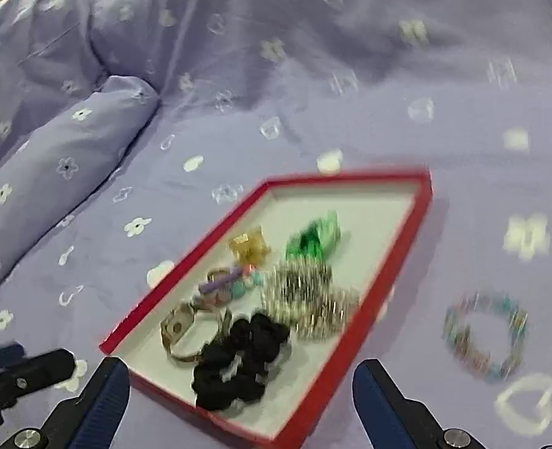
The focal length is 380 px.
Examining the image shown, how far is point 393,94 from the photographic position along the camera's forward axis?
0.504m

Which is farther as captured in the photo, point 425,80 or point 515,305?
point 425,80

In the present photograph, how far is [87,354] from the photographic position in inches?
12.84

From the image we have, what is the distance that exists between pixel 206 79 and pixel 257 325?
58.4 cm

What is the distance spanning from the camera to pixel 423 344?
0.730ft

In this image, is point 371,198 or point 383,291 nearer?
point 383,291

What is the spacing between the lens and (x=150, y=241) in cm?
47.3

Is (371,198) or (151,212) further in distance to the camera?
(151,212)

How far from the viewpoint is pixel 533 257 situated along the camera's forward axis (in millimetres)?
241

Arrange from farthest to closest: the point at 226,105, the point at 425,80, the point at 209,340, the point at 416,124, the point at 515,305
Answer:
the point at 226,105, the point at 425,80, the point at 416,124, the point at 209,340, the point at 515,305

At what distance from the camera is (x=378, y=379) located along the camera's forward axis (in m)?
0.100

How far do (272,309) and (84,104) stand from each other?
2.324 feet

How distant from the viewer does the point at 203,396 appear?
0.722 ft

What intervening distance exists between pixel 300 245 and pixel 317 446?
0.611ft

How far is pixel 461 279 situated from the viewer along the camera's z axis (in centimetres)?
25.6

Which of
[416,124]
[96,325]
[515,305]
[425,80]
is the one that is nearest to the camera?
[515,305]

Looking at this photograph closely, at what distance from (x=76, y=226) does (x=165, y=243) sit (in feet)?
0.870

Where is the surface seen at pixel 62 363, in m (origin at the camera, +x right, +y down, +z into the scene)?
(-0.114, 0.073, 0.168)

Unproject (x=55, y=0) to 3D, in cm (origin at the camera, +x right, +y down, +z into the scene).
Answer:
(-57.2, -63.8, 76.4)

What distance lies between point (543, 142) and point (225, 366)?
39.4 centimetres

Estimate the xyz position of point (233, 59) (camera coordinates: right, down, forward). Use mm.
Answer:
(-71, -303, 638)

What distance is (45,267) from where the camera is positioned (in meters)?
0.530

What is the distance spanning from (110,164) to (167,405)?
0.626m
